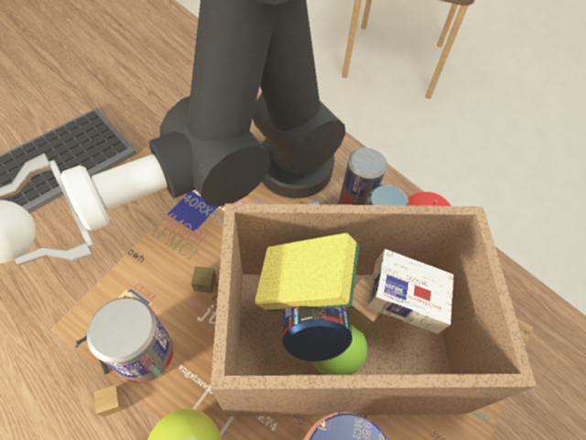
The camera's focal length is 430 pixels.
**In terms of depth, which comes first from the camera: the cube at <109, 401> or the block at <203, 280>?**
Pretty sure it's the cube.

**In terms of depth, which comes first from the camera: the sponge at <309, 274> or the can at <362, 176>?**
Pretty sure it's the sponge.

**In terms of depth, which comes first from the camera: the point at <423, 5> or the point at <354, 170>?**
Pretty sure it's the point at <354, 170>.

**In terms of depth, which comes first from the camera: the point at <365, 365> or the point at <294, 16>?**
Pretty sure it's the point at <294, 16>.

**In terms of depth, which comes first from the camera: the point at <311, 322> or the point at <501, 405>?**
Pretty sure it's the point at <311, 322>.

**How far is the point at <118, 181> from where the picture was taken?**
Roughly 487 millimeters.

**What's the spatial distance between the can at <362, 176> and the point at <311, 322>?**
The distance is about 225 millimeters.

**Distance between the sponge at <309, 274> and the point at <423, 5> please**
It comes to 2278 millimeters.

